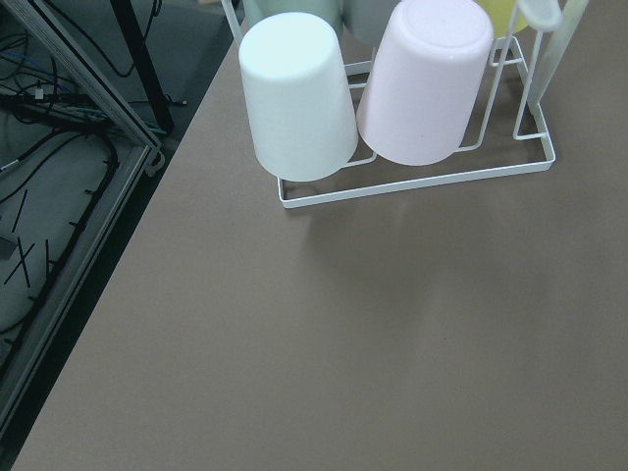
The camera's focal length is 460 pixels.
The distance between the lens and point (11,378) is 1132 mm.
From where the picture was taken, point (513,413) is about 320 mm away.
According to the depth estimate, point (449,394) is 329 mm from the camera.
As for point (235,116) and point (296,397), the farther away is point (235,116).
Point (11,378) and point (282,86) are 1230 mm apart.
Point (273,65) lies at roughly 247 mm from the camera.
